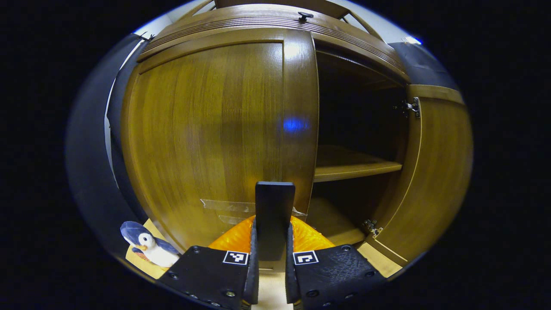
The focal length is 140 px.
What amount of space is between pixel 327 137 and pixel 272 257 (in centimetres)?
48.8

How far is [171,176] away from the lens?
131 millimetres

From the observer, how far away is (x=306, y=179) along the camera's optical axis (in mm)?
143

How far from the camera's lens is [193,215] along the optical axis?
0.152 metres

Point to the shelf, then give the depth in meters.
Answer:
[353,166], 0.218 meters

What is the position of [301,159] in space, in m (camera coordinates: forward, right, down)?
(0.137, 0.028, 0.003)

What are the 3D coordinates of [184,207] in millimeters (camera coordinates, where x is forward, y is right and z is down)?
(146, -122, 79)

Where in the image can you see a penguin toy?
(148, 249)

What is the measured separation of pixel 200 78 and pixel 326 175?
206 millimetres

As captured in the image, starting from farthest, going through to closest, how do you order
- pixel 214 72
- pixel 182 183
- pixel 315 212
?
pixel 315 212 > pixel 182 183 > pixel 214 72

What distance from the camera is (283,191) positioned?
0.330 feet

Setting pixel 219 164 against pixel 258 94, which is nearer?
pixel 258 94

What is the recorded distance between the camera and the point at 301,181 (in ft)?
0.472

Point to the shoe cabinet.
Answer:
[275, 26]

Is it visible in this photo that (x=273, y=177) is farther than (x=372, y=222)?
No

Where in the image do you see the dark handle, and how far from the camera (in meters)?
(274,215), 0.105 meters

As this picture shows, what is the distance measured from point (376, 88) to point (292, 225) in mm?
378

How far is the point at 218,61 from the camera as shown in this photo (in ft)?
0.311

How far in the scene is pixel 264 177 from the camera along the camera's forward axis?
5.52 inches

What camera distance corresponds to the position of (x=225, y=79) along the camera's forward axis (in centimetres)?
10.3

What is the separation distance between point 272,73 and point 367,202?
0.429m
